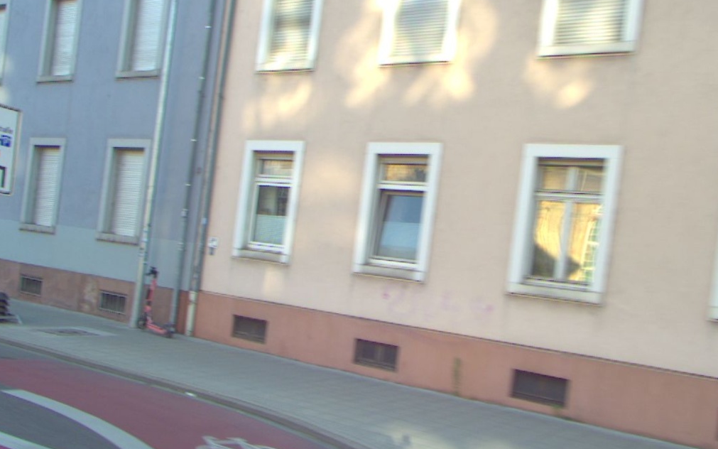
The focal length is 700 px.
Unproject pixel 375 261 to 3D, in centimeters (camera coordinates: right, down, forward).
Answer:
(29, 60, 1186)

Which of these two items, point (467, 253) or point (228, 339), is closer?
point (467, 253)

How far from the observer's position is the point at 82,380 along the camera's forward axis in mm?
8623

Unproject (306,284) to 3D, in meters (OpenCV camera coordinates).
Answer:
(-0.92, 1.03, 12.42)

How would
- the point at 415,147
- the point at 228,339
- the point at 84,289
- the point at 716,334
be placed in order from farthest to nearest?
the point at 84,289 > the point at 228,339 > the point at 415,147 > the point at 716,334

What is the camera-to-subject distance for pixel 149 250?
1460 centimetres

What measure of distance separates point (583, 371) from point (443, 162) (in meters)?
3.79

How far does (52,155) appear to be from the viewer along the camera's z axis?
1716 cm

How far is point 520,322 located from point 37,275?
11.7m

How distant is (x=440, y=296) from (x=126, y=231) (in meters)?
7.76

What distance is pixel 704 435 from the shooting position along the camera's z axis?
847 cm

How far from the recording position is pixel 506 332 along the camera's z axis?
33.5 ft

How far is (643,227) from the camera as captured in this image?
9335mm

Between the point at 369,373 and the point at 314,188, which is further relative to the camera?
the point at 314,188

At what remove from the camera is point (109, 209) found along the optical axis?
15.7 m

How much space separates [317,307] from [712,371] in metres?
6.37

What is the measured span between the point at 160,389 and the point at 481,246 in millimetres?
5046

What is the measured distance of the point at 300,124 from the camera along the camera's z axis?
1296 centimetres

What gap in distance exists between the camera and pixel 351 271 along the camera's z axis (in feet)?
39.1

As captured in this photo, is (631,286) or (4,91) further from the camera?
(4,91)

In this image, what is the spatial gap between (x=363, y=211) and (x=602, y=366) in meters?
4.63

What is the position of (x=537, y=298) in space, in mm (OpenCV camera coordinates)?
(2595, 1038, 10009)

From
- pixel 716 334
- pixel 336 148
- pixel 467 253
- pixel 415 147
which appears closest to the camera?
pixel 716 334
